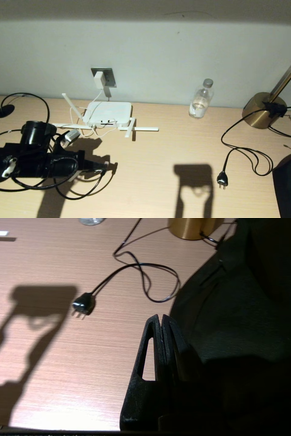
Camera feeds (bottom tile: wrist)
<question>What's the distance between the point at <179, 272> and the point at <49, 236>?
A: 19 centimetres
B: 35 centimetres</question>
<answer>B</answer>
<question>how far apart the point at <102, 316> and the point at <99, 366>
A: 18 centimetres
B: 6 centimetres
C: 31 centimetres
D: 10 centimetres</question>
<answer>D</answer>
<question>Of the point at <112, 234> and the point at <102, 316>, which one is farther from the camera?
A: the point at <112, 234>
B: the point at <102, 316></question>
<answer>A</answer>
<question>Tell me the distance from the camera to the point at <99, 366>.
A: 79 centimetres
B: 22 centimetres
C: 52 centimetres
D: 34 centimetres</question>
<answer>D</answer>
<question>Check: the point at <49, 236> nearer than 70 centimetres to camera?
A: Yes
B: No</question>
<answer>A</answer>
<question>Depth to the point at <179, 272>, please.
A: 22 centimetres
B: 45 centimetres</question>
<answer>B</answer>
